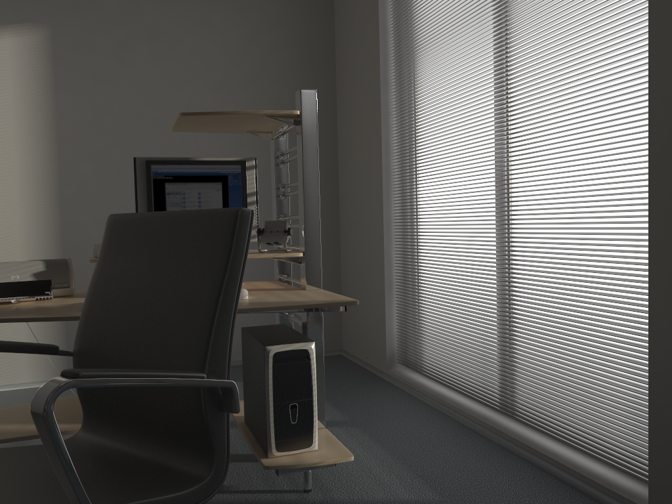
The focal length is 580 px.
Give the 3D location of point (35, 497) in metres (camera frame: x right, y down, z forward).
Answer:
(-0.53, 0.43, 1.02)

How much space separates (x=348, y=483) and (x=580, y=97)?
5.86 feet

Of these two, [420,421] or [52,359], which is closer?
[420,421]

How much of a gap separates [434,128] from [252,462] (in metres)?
2.10

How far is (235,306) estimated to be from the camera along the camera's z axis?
1.23 m

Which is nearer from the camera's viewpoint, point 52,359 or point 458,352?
point 458,352

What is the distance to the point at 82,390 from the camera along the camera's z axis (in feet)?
4.69

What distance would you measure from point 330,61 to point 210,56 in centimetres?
90

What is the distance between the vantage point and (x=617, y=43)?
2.00 metres

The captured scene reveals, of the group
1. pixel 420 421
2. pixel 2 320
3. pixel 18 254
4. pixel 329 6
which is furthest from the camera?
pixel 329 6

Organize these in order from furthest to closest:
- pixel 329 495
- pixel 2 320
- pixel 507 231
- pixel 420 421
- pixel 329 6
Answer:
pixel 329 6, pixel 420 421, pixel 507 231, pixel 329 495, pixel 2 320

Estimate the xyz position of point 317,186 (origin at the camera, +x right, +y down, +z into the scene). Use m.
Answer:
(-0.08, -0.28, 2.43)

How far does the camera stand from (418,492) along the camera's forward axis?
7.10ft

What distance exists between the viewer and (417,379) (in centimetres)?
352

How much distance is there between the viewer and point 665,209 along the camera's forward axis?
178 cm

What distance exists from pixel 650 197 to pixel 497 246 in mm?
901

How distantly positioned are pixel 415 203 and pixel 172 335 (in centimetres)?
262

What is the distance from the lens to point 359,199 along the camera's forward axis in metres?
4.07

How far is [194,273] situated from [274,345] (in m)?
0.95

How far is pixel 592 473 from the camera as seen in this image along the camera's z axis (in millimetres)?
2168

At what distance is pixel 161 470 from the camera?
4.03 feet

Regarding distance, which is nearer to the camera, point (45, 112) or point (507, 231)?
point (507, 231)

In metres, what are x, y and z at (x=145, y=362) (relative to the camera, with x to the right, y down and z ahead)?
(-0.42, 0.24, 1.27)
